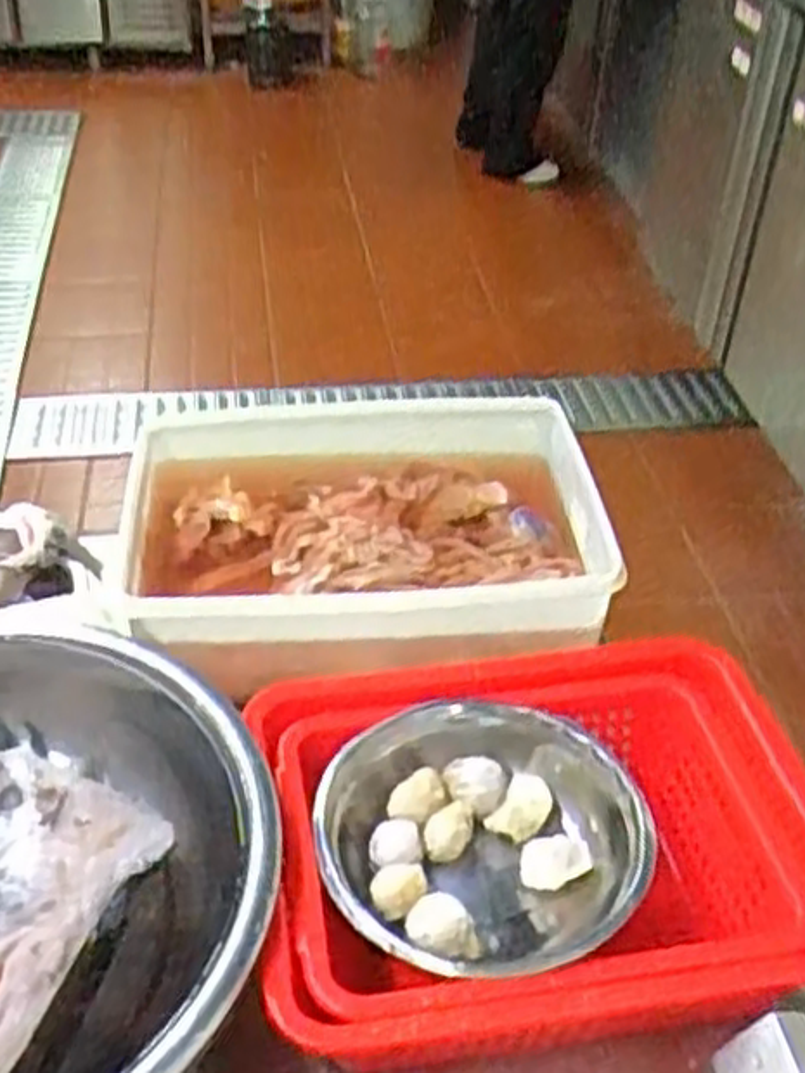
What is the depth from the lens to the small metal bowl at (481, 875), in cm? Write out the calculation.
Edges: (312, 834), (656, 834)
Real span across the line of sight: about 19.4 cm
Apparent span = 656 - 312 = 344 px
Focal length: about 1120 px
Depth = focal length * real span / apparent span = 1120 * 19.4 / 344 = 63.2 cm
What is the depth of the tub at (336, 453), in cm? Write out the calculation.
Edges: (111, 578), (606, 507)
Real span across the line of sight: about 37.5 cm
Apparent span = sqrt((606 - 111)^2 + (578 - 507)^2) = 500 px
Depth = focal length * real span / apparent span = 1120 * 37.5 / 500 = 84.0 cm
